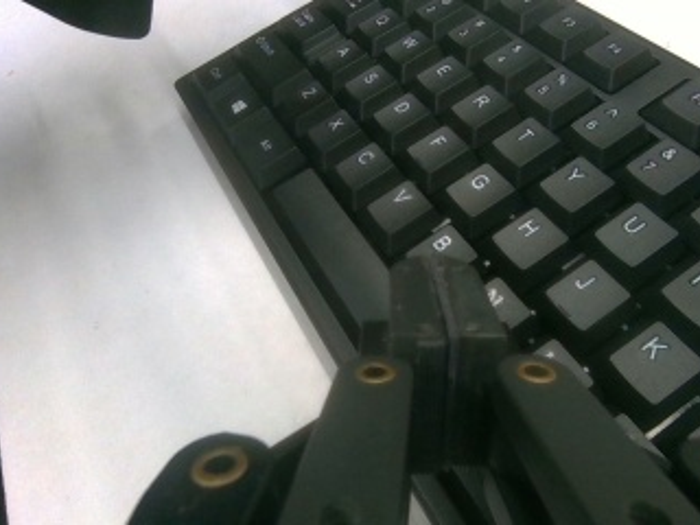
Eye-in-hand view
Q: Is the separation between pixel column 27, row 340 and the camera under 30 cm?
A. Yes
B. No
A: A.
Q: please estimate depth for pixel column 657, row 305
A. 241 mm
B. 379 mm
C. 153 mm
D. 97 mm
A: D.
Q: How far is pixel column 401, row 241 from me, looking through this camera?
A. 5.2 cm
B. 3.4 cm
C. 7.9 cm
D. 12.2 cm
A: D.
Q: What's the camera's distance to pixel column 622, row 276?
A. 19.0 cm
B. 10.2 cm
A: B.
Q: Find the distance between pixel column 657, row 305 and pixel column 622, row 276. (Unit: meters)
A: 0.009 m
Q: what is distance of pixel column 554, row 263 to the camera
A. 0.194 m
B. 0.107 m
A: B.
